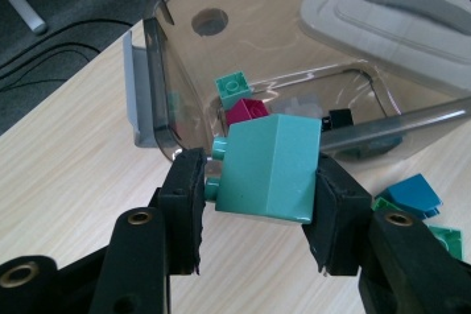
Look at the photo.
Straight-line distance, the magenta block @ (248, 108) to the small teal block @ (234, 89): 29 mm.
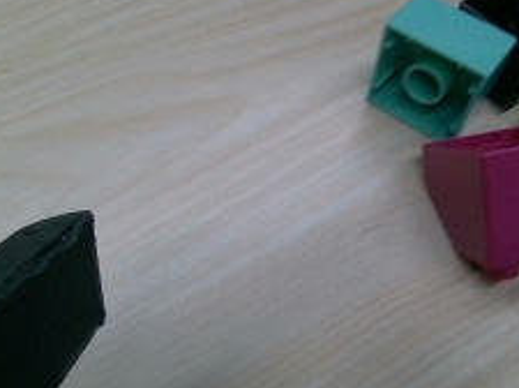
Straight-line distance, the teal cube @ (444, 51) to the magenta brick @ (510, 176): 39 mm.
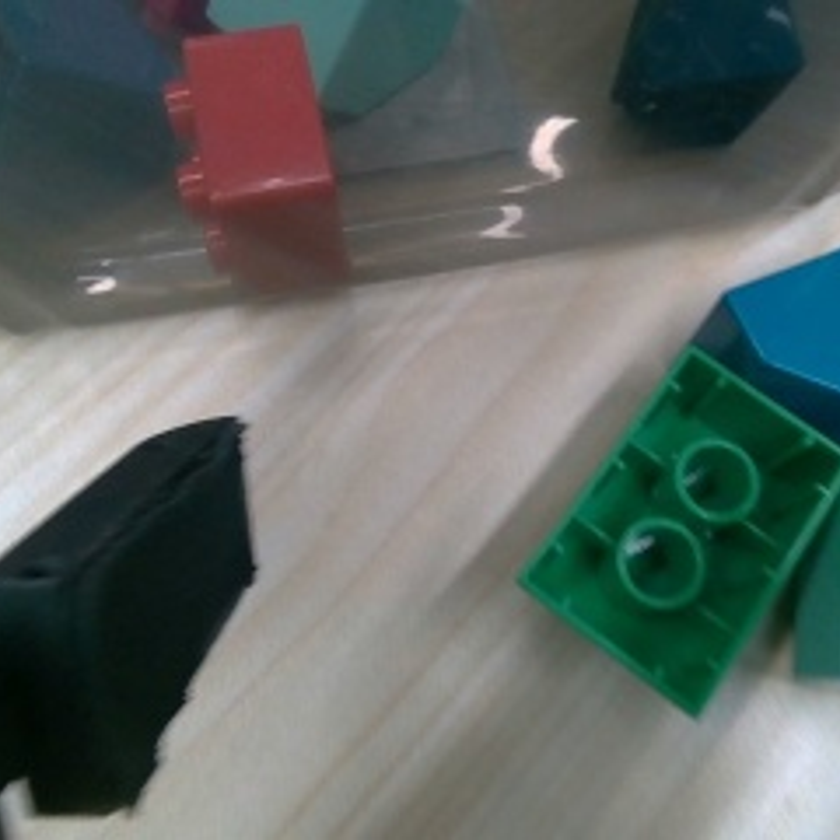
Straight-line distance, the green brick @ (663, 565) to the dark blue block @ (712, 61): 75 mm.
